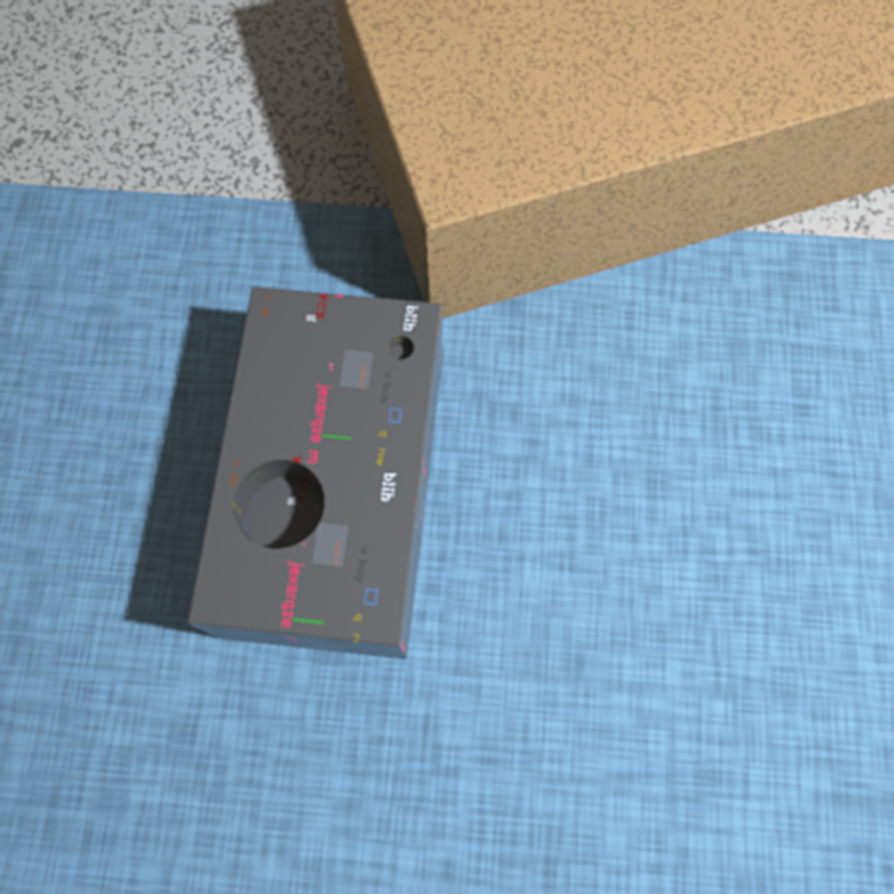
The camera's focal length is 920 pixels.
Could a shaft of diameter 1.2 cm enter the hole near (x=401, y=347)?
No
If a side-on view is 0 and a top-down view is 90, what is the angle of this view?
72°
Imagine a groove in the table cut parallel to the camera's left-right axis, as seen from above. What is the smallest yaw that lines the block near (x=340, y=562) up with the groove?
84°
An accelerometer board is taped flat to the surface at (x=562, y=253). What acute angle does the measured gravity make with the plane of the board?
0°
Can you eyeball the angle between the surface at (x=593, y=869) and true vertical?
90°
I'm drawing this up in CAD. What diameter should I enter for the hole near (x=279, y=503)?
2.5 cm
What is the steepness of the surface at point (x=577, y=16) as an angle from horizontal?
0°
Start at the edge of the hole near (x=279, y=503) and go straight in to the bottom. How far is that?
1.6 cm
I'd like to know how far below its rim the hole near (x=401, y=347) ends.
0.6 cm
